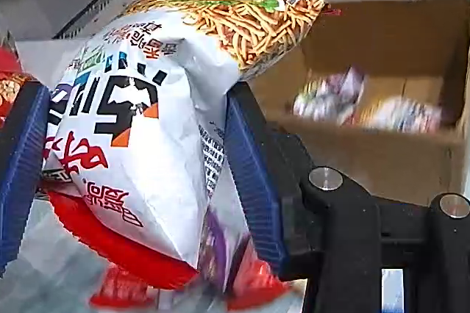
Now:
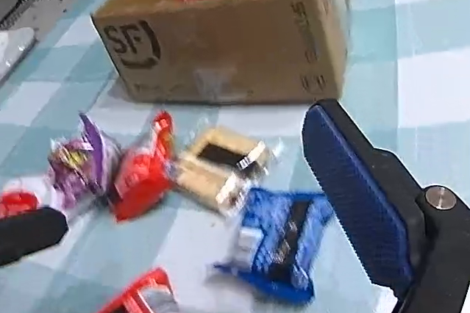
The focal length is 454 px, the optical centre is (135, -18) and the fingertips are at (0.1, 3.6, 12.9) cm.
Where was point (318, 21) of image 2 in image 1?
[459, 155]
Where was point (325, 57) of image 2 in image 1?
[457, 181]
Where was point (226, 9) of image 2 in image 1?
[375, 136]
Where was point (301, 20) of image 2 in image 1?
[446, 155]
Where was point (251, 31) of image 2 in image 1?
[394, 151]
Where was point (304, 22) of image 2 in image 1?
[447, 157]
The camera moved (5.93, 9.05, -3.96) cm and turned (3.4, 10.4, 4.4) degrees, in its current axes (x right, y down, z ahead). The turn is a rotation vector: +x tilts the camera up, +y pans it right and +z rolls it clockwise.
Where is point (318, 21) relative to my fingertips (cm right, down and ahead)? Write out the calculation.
In image 1: (459, 155)
Lens distortion: too large to triangulate
Depth by eye ≈ 30.7 cm
Right of the camera ≈ 13.2 cm
Down from the camera ≈ 2.9 cm
Offset = (right, down, depth) − fingertips = (13.2, 2.9, 30.7) − (0.1, 3.6, 12.9) = (13.1, -0.7, 17.8) cm
Would the fingertips close on that exact spot? no
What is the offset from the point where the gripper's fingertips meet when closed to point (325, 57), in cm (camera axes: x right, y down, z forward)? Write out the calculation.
In image 1: (457, 181)
Lens distortion: too large to triangulate
Depth by eye ≈ 31.9 cm
Right of the camera ≈ 14.4 cm
Down from the camera ≈ 5.7 cm
Offset = (right, down, depth) − fingertips = (14.4, 5.7, 31.9) − (0.1, 3.6, 12.9) = (14.3, 2.1, 19.0) cm
Would the fingertips close on that exact spot? no
